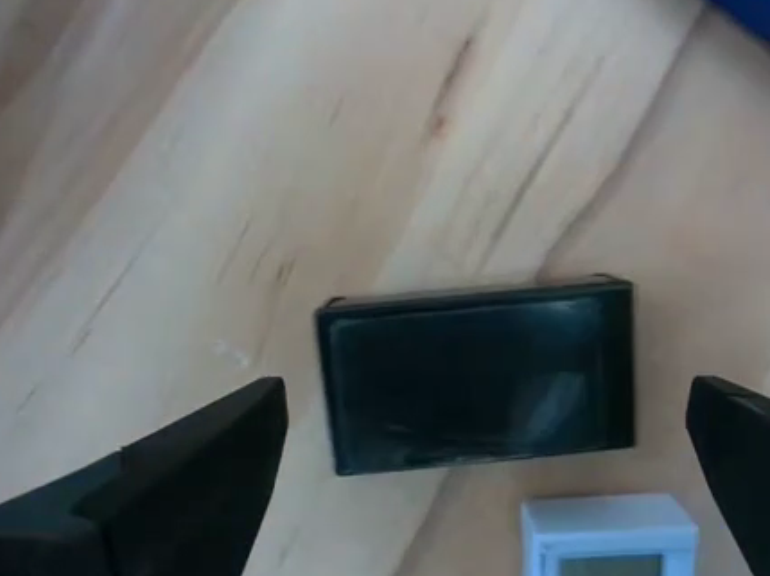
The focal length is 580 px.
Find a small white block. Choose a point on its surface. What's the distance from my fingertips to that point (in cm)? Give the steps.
Where the fingertips would meet: pixel (491, 399), depth ~ 11.0 cm
Small white block: pixel (609, 548), depth ~ 11.7 cm
Ahead = object depth - fingertip depth = 11.7 - 11.0 = 0.7 cm
Right of the fingertips ~ 2.5 cm
Down from the fingertips ~ 3.2 cm
Straight-line distance = sqrt(ahead**2 + right**2 + down**2) = sqrt(0.7**2 + 2.5**2 + 3.2**2) = 4.1 cm
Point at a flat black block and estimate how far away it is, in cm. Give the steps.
Location: (476, 374)
Edge pixels: (323, 389), (634, 363)
Size in the image = sqrt((634 - 323)**2 + (389 - 363)**2) = 312 px
True size ~ 6.0 cm
Distance = focal length * true size / size in the image = 580 * 6.0 / 312 = 11.2 cm
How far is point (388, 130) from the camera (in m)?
0.117
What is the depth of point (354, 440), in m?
0.113
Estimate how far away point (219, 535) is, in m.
0.080
